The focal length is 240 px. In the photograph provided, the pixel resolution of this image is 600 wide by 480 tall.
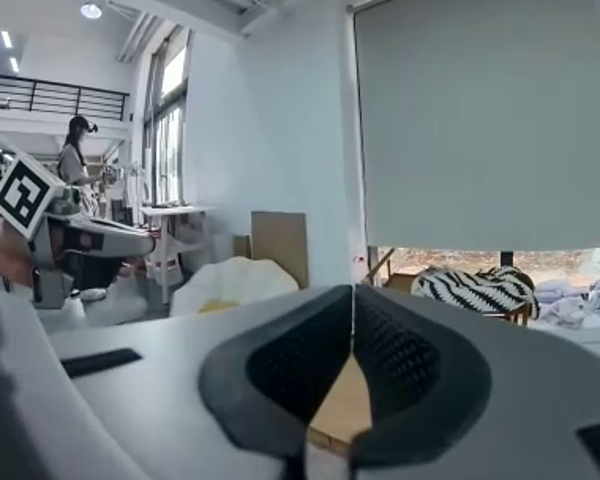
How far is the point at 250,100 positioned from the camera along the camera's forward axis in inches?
74.91

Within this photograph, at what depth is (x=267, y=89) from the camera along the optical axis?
5.697 feet

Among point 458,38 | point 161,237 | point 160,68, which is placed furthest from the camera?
point 160,68

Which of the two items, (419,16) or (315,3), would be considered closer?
(419,16)

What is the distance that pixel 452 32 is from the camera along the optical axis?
87.0 centimetres

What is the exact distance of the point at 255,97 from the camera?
6.089 feet

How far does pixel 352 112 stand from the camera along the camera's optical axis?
1.412 meters

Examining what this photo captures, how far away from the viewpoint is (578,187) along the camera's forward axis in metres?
0.696

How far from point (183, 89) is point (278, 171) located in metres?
3.073

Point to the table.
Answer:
[337,401]

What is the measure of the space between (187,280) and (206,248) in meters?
0.466

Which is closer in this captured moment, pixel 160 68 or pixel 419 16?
pixel 419 16

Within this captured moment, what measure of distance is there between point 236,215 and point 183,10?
1.882 metres

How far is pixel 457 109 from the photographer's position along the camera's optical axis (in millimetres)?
1020

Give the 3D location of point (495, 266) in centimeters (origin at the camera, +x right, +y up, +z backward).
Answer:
(121.6, -24.5, -125.1)

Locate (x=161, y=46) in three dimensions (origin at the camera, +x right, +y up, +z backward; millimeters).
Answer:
(-3763, 4387, -4478)

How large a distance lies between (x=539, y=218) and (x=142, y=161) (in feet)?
23.252

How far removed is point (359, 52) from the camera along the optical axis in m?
1.325
